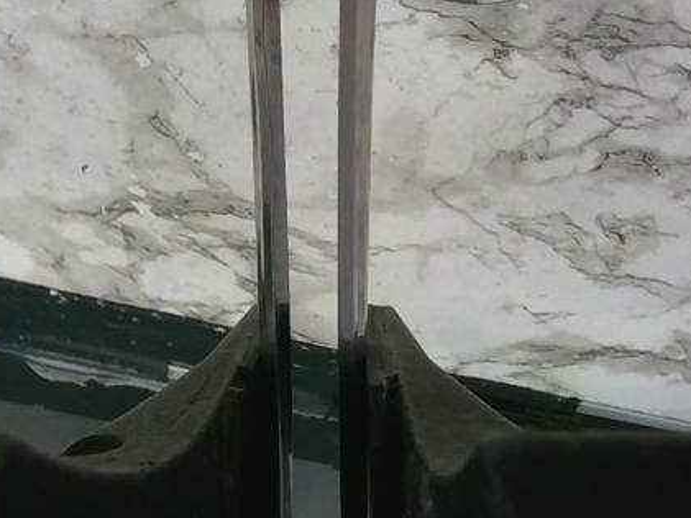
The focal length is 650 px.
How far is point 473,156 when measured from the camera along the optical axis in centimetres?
25.7

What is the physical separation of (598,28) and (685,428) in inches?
10.29

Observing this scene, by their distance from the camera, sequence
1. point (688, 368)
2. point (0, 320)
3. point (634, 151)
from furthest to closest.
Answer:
point (0, 320) > point (688, 368) > point (634, 151)

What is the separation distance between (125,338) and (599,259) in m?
0.26

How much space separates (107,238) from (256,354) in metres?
0.23

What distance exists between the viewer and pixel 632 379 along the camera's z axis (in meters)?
0.34

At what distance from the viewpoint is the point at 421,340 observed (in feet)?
1.12

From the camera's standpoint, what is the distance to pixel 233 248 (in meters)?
0.31

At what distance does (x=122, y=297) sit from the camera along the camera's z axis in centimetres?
34.7

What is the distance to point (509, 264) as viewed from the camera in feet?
0.97

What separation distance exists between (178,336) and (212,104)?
0.16 m

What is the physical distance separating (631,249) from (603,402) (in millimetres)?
118

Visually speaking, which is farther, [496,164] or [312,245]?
[312,245]

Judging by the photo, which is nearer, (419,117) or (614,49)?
(614,49)

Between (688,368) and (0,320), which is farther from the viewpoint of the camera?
(0,320)

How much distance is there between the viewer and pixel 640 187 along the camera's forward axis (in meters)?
0.26

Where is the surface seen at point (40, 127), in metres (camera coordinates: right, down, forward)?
(-0.130, -0.056, 0.272)

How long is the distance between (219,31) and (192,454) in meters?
0.20

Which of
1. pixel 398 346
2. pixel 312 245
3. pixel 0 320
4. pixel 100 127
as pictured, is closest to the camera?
pixel 398 346

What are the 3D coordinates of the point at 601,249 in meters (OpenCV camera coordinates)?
(0.113, -0.004, 0.284)

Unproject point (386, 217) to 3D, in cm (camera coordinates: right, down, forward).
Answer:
(1.8, -1.9, 28.5)

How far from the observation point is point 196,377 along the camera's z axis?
0.10 m

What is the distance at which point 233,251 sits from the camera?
312mm
